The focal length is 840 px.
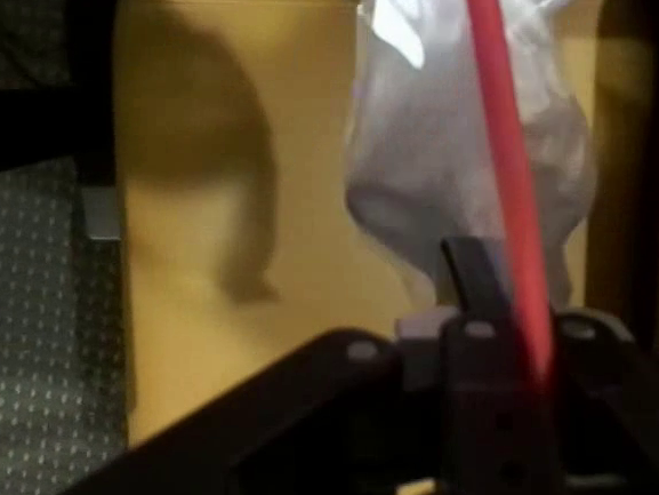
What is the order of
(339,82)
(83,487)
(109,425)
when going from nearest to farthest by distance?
(83,487)
(339,82)
(109,425)

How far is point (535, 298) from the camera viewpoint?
128 mm

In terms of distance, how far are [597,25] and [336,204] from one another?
0.921 ft

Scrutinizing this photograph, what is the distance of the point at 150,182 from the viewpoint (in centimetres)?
79.1

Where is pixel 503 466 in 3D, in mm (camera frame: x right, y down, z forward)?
(19, 24, 91)

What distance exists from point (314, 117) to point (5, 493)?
3.224ft

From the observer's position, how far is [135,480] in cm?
9.5

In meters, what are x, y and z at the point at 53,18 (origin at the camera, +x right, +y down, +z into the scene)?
(-0.409, -0.339, 1.233)

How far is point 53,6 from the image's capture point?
1.230 m

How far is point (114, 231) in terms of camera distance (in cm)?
123.9

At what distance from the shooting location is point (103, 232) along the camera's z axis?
4.070 feet

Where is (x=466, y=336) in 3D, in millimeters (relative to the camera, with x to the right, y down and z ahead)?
(21, 13, 127)

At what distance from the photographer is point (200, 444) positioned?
0.332 feet

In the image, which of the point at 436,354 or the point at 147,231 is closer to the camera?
the point at 436,354

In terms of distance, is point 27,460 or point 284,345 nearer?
point 284,345

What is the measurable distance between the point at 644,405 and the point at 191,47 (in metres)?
0.709

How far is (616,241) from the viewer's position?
769 millimetres

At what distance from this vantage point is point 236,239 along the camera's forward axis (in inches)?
31.07

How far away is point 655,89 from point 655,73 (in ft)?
0.046

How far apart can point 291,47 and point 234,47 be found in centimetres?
5.3

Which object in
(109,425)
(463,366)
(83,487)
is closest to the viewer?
(83,487)

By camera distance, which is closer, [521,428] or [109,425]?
[521,428]

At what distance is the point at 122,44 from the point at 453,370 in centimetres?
73.2
